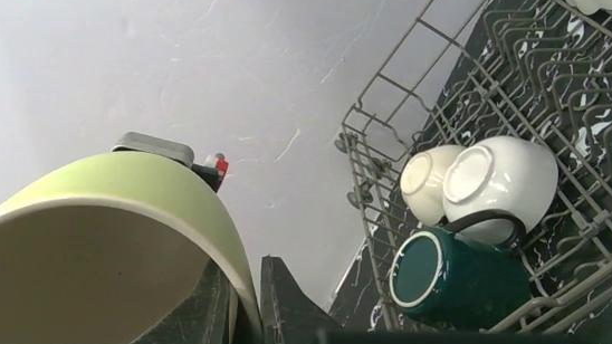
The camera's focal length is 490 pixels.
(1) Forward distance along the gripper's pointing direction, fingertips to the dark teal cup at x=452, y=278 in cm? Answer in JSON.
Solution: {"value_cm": 11.8}
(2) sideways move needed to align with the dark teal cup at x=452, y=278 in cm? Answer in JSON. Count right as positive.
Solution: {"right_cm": 16.6}
